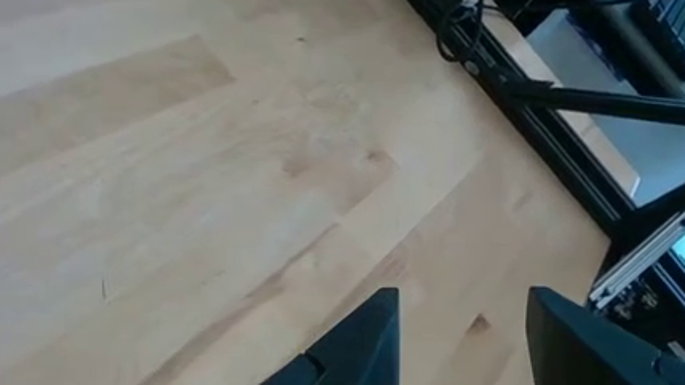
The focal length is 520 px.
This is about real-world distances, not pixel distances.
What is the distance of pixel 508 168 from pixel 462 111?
0.274 ft

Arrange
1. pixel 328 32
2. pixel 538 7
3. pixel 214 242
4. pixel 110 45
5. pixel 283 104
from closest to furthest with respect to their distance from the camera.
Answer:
pixel 214 242 < pixel 110 45 < pixel 283 104 < pixel 328 32 < pixel 538 7

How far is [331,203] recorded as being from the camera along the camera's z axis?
42.5 cm

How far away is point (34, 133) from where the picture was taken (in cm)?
34.4

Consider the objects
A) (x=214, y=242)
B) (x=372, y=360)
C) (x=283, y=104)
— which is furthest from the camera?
(x=283, y=104)

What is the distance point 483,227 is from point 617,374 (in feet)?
1.472

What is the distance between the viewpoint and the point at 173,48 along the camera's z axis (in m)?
0.425

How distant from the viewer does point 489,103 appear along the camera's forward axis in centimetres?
61.3

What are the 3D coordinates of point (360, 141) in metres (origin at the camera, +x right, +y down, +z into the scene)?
(0.017, -0.046, 0.475)

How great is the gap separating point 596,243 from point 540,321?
0.563m

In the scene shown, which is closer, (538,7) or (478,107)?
(478,107)

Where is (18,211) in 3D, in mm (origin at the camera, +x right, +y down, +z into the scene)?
(-181, 11, 317)

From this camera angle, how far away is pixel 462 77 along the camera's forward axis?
1.999ft

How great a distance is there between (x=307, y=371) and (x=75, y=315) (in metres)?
0.277

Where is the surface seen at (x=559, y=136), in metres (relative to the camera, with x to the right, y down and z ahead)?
(0.275, -0.071, 0.628)

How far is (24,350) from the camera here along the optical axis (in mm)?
286

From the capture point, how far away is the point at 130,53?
1.328ft

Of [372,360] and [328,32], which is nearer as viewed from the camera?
[372,360]

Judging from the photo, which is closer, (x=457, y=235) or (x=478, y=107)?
(x=457, y=235)

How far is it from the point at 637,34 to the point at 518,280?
1.878 ft

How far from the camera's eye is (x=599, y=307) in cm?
52.6

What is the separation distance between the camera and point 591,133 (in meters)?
0.681

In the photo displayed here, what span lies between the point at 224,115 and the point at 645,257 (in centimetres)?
45.8
